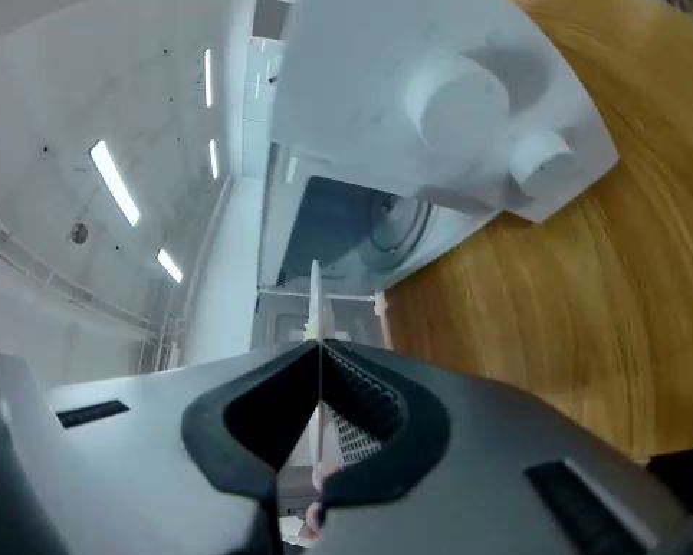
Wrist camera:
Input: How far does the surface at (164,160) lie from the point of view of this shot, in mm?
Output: around 3256 millimeters
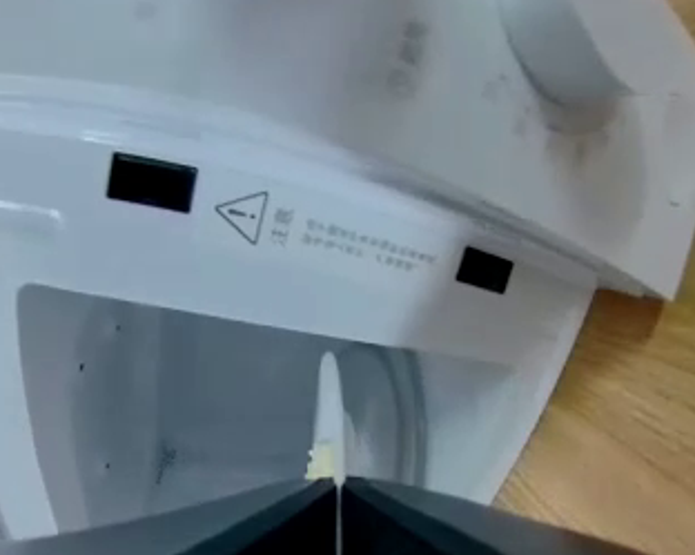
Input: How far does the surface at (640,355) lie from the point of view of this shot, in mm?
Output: around 120 millimeters
